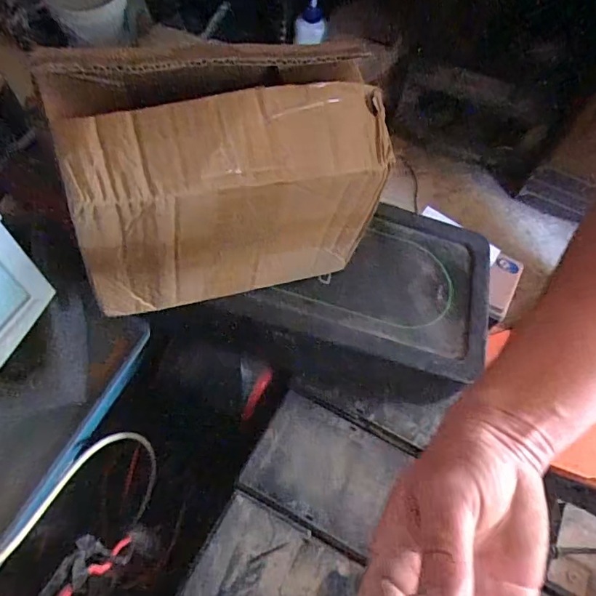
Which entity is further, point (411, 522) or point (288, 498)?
point (288, 498)

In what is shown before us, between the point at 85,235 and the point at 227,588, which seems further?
the point at 227,588

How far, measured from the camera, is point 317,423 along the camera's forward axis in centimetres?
47.0

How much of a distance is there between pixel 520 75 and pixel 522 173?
214 mm

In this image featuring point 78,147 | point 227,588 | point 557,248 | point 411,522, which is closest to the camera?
point 411,522

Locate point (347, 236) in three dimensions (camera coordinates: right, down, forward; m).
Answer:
(0.038, -0.047, 0.379)

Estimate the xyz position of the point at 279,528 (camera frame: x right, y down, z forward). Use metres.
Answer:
(-0.016, 0.200, 0.426)

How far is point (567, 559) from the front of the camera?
0.435m

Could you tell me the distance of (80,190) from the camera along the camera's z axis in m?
0.251

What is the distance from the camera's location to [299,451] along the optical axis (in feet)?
1.503

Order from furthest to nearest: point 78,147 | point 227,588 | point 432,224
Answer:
point 432,224
point 227,588
point 78,147

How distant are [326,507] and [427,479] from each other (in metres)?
0.235

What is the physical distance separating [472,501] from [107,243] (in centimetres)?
24.0

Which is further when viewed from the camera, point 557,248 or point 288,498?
point 557,248

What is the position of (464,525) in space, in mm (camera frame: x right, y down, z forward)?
(71, 97, 210)

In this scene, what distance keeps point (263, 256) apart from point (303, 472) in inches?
8.20

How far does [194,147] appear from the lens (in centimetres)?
26.9

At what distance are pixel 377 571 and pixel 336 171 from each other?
21.5cm

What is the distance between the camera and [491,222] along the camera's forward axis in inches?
39.67

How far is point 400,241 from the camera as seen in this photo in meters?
0.463

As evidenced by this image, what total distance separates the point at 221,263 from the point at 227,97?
120mm

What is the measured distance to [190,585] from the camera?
15.90 inches

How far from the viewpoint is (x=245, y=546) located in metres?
0.416
